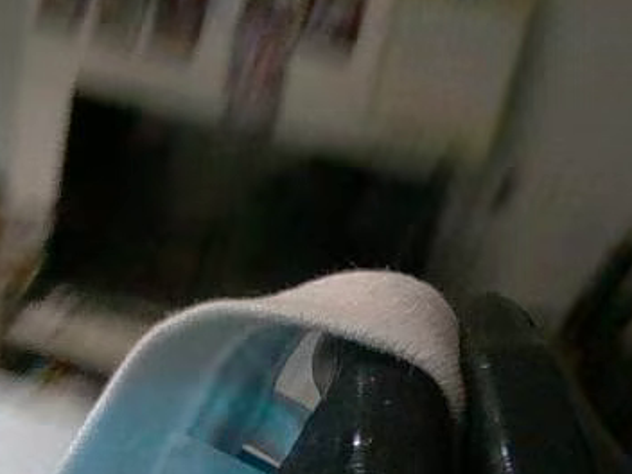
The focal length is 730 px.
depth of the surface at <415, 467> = 59 mm.
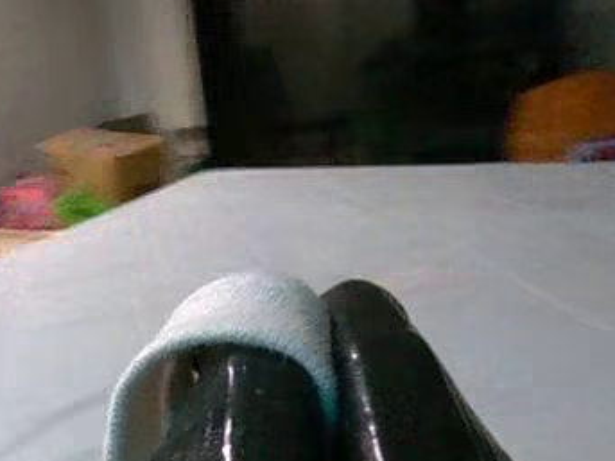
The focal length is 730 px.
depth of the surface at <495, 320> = 405 mm.
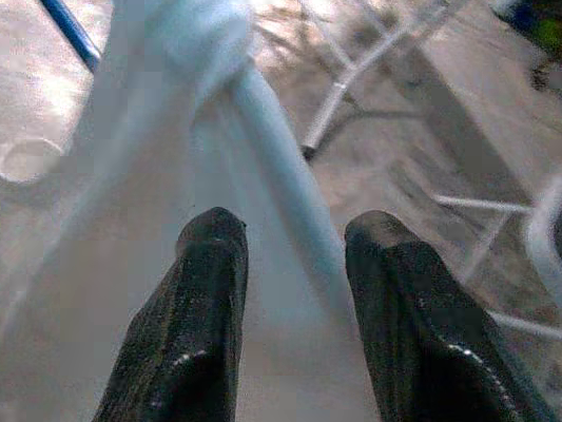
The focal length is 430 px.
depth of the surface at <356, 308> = 92 mm.
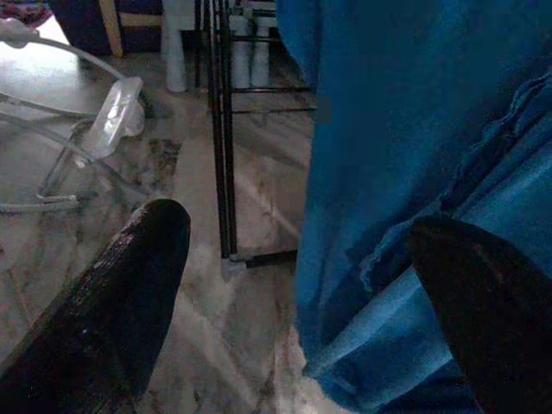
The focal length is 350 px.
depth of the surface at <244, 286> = 810 mm.
